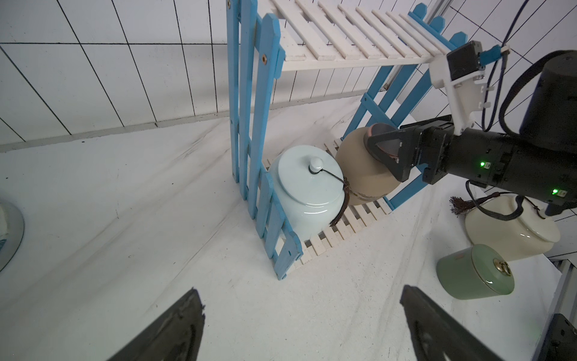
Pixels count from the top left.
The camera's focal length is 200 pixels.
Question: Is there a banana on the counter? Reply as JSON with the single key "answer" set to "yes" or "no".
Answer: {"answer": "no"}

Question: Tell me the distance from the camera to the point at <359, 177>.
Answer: approx. 332 millimetres

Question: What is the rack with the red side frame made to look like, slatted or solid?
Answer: Slatted, but its side frame is blue, not red.

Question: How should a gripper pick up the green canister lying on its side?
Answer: Grip it gently around its body rather than by the lid, which might come off.

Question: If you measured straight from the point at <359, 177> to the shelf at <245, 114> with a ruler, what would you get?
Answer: approx. 203 millimetres

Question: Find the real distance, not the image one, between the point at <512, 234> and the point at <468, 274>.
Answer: approx. 148 millimetres

